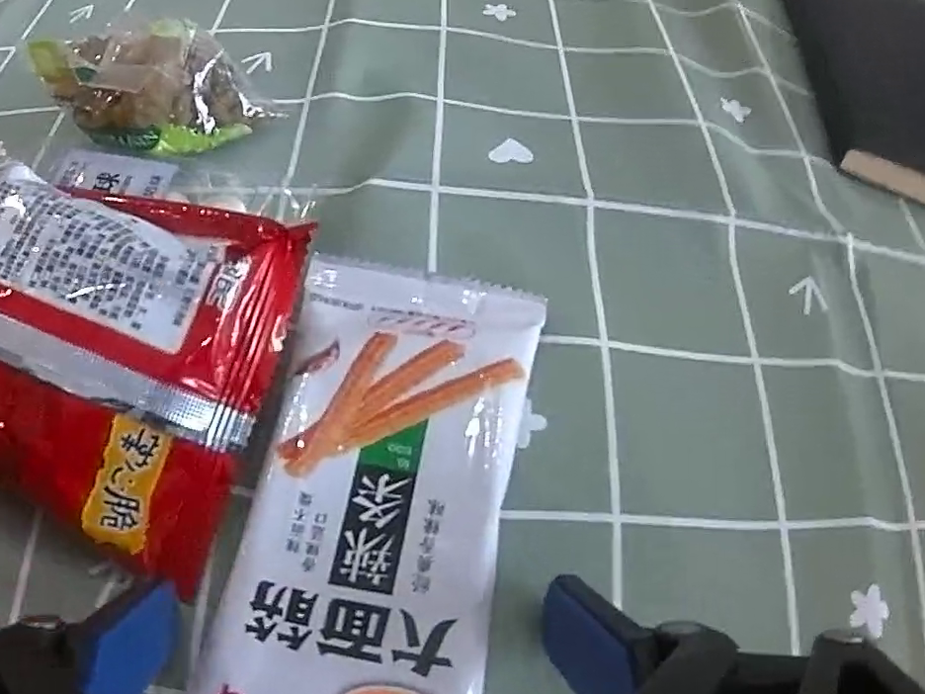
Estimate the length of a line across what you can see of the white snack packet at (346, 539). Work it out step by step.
True size ~ 5.4 cm
Edges: (247, 523), (494, 565)
Size in the image = sqrt((494 - 247)**2 + (565 - 523)**2) = 251 px
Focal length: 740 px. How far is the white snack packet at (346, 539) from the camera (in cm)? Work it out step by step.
Depth = focal length * true size / size in the image = 740 * 5.4 / 251 = 15.9 cm
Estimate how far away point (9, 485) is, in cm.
16.0
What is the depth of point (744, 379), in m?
0.186
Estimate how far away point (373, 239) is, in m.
0.207
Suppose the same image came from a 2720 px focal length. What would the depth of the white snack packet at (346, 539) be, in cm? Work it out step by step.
Depth = focal length * true size / size in the image = 2720 * 5.4 / 251 = 58.5 cm
